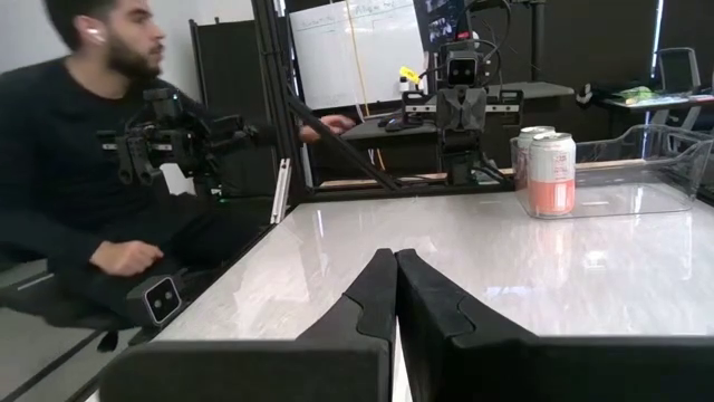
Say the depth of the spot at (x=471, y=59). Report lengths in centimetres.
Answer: about 54.8 centimetres
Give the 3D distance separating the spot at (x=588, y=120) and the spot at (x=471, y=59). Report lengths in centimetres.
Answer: about 272.0 centimetres
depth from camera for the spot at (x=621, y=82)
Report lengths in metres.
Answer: about 2.780 metres
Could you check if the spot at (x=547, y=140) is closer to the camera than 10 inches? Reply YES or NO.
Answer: NO
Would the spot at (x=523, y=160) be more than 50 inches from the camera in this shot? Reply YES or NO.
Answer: NO
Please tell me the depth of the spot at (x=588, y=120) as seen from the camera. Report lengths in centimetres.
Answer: about 274.2 centimetres
